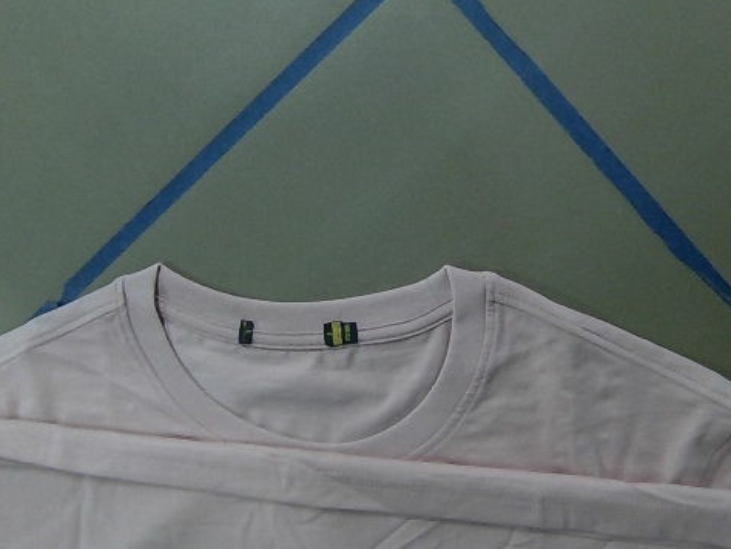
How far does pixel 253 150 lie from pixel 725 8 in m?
0.233

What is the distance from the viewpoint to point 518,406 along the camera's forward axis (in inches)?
13.72

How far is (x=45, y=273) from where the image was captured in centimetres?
39.3

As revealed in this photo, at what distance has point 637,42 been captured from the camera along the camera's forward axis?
331 millimetres

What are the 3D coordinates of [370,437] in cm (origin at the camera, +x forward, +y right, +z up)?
(36.3, 0.3, -8.3)

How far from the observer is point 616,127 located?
0.334 metres

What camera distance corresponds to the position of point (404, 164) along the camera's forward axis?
1.162 feet

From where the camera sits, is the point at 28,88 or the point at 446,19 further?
the point at 28,88

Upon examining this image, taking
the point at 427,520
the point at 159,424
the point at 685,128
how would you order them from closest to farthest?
the point at 685,128
the point at 427,520
the point at 159,424

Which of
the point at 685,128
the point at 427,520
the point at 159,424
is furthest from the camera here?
the point at 159,424

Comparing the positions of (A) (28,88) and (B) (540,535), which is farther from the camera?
(A) (28,88)

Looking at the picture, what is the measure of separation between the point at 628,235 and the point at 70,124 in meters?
0.294

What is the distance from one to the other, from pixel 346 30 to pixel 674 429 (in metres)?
0.252

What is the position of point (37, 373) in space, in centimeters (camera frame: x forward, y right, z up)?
(39.6, -18.1, -5.5)

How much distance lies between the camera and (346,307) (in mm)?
363

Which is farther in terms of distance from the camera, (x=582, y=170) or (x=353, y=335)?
(x=353, y=335)

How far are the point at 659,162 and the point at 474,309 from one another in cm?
11.0

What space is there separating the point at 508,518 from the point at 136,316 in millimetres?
220

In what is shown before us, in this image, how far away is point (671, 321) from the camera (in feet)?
1.093

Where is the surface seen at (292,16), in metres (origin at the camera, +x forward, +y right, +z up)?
(0.363, -0.037, 0.130)

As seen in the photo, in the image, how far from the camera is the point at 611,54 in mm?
334

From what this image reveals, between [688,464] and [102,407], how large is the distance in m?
0.303

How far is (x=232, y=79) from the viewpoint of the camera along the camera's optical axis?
1.214ft
